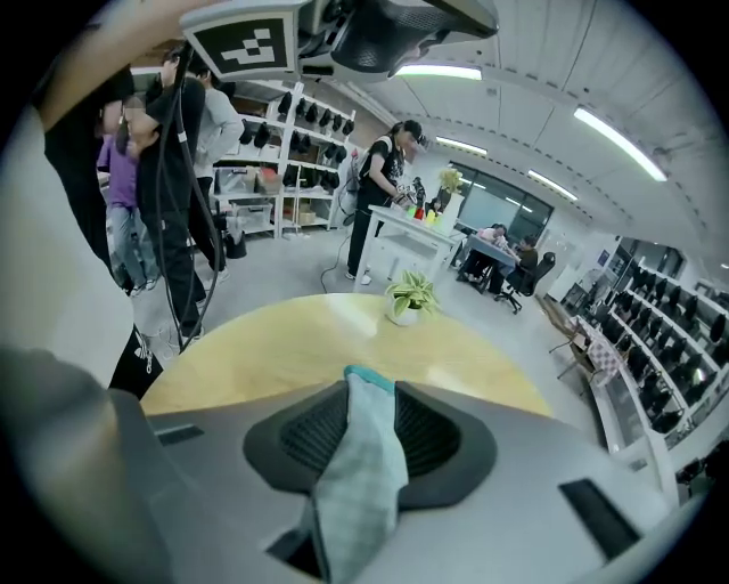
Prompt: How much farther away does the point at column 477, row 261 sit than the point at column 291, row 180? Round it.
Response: 0.8 m

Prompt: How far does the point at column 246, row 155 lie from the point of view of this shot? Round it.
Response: 1.3 m

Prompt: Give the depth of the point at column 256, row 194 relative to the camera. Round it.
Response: 1.7 m

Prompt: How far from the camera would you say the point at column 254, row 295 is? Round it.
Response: 1.3 m

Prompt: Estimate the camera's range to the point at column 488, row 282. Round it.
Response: 2.5 m

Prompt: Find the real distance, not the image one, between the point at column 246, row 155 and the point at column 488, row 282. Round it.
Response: 3.7 m

